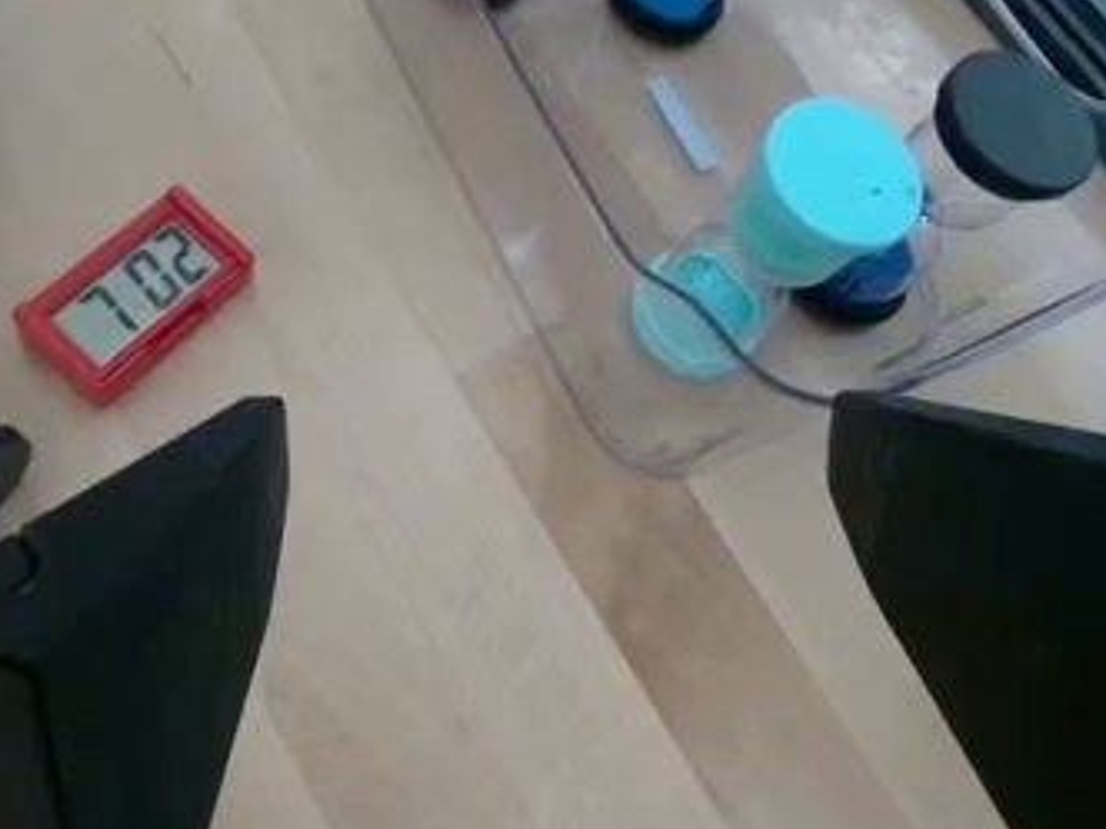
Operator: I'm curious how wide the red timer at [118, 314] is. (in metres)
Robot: 0.037
